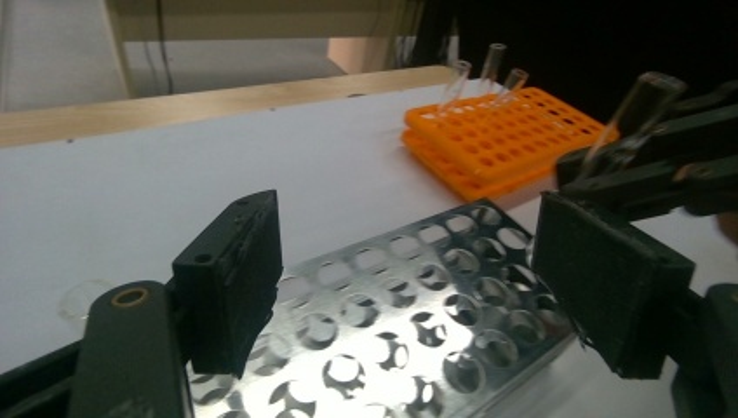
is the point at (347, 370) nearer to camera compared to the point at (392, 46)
Yes.
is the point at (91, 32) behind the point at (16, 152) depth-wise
Yes.
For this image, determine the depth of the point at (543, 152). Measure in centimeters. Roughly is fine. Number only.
39
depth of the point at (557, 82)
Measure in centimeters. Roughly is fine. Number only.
116
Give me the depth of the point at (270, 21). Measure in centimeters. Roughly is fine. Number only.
148
